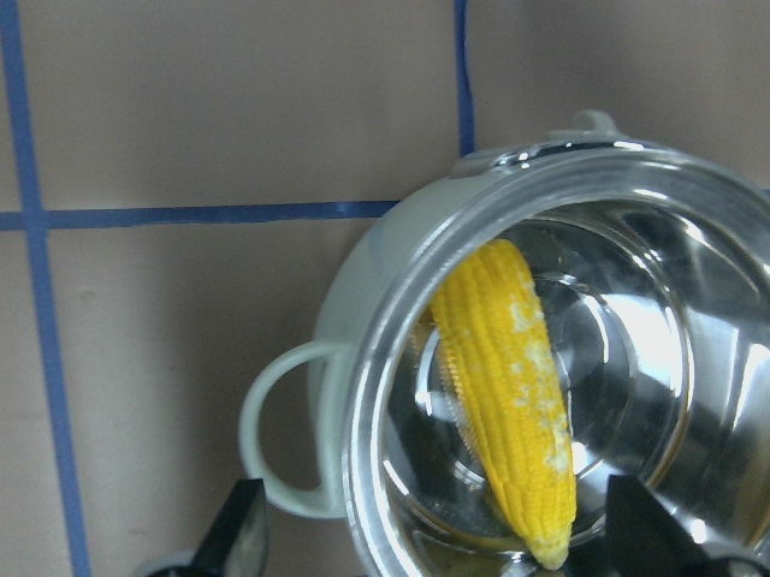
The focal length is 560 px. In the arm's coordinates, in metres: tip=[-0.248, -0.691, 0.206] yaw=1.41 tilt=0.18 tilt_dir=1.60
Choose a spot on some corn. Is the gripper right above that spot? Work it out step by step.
Corn: pixel (485, 307)
Where the gripper would land: (356, 358)
Offset right in the image ≈ 0.053 m
Offset up in the image ≈ 0.040 m
Image right, in the arm's axes = (cos(yaw), sin(yaw)) = (cos(1.41), sin(1.41)) = (0.160, 0.987)
Image up, in the arm's axes = (-sin(yaw), cos(yaw)) = (-0.987, 0.160)
Move = offset right × image right + offset up × image up = 0.053 × (0.160, 0.987) + 0.040 × (-0.987, 0.160) = (-0.031, 0.059) m
New position = tip + move = (-0.248, -0.691) + (-0.031, 0.059) = (-0.279, -0.632) m
Distance to move = √((-0.031)² + 0.059²) = 0.067 m
Lined up (within 0.02 m)? 0.067 ≥ 0.02, so no
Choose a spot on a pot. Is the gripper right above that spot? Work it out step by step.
Pot: pixel (643, 241)
Where the gripper would land: (356, 358)
Offset right in the image ≈ 0.158 m
Offset up in the image ≈ 0.070 m
Image right, in the arm's axes = (cos(yaw), sin(yaw)) = (cos(1.41), sin(1.41)) = (0.160, 0.987)
Image up, in the arm's axes = (-sin(yaw), cos(yaw)) = (-0.987, 0.160)
Move = offset right × image right + offset up × image up = 0.158 × (0.160, 0.987) + 0.070 × (-0.987, 0.160) = (-0.044, 0.167) m
New position = tip + move = (-0.248, -0.691) + (-0.044, 0.167) = (-0.292, -0.524) m
Distance to move = √((-0.044)² + 0.167²) = 0.173 m
Lined up (within 0.02 m)? 0.173 ≥ 0.02, so no
